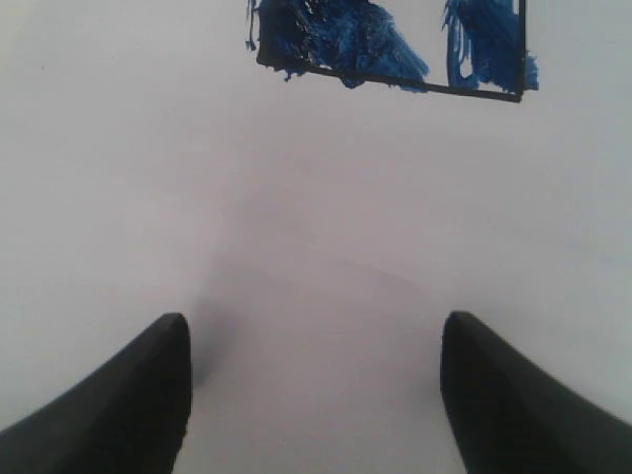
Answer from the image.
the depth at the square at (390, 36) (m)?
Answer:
About 0.161 m.
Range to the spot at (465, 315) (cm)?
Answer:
About 11.5 cm.
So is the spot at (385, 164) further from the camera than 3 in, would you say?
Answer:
Yes.
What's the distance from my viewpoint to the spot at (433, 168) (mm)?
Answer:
About 148 mm.
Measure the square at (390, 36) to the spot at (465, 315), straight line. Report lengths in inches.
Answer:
About 3.6 in.
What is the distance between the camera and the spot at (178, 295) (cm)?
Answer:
About 13.5 cm.
